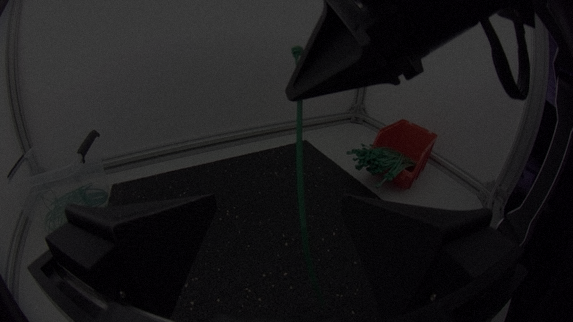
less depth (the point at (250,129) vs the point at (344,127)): the point at (250,129)
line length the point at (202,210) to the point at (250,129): 59 centimeters
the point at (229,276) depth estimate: 26 centimeters
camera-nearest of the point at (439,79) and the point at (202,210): the point at (202,210)
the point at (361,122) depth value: 86 centimeters
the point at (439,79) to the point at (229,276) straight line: 82 centimeters
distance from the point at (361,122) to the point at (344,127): 10 centimeters
